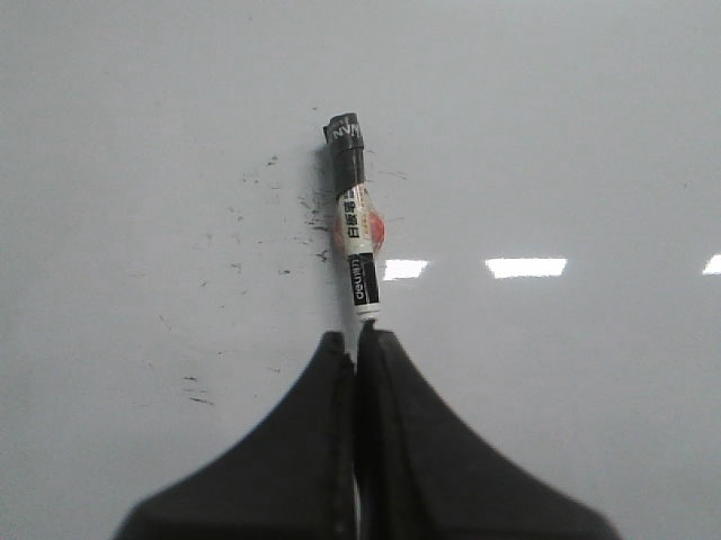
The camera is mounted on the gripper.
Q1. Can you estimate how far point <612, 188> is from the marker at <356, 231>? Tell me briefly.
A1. Roughly 0.160 meters.

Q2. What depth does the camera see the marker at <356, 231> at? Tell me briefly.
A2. Roughly 0.301 meters.

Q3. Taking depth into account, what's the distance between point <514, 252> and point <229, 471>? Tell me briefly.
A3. About 0.285 meters, straight-line.

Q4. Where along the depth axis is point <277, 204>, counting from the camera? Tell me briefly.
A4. About 0.330 meters from the camera.

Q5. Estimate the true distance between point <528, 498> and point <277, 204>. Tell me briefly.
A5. 0.281 meters

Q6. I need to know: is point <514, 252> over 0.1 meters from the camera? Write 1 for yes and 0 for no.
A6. 1

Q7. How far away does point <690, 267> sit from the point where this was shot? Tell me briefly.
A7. I'd say 0.330 meters.

